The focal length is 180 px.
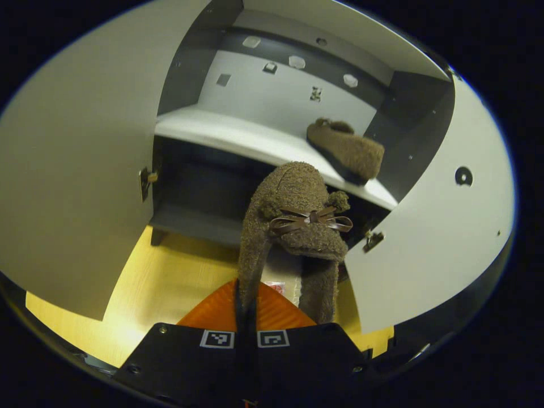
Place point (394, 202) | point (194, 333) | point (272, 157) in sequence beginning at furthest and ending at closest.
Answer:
point (394, 202) → point (272, 157) → point (194, 333)

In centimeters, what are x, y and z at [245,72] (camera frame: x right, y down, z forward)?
(-5.1, -38.7, 35.0)

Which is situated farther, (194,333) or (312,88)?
(312,88)

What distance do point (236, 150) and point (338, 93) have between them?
37.2cm

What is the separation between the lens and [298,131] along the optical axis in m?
0.489

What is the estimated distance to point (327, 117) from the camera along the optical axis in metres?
0.455

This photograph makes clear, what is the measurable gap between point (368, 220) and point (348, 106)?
0.358 meters

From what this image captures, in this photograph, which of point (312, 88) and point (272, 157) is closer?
point (272, 157)

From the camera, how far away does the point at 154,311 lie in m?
0.286

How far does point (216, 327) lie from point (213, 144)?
0.878ft

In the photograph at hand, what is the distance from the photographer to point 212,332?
0.059m

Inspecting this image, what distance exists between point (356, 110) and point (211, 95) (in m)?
0.415

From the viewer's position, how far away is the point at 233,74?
0.351 m

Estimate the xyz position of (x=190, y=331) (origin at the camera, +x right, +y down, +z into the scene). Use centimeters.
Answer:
(-3.4, 6.5, 5.5)

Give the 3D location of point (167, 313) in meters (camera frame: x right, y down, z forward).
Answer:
(-0.234, 0.297, 0.301)

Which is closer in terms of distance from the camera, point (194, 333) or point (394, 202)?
point (194, 333)

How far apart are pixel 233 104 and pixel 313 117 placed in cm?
22.8

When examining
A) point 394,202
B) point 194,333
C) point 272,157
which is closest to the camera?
point 194,333

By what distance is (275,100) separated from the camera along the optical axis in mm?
419

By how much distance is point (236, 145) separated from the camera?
0.871ft

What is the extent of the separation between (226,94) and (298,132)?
0.238 metres

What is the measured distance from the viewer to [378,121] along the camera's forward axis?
1.380 ft

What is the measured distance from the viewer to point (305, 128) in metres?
0.481
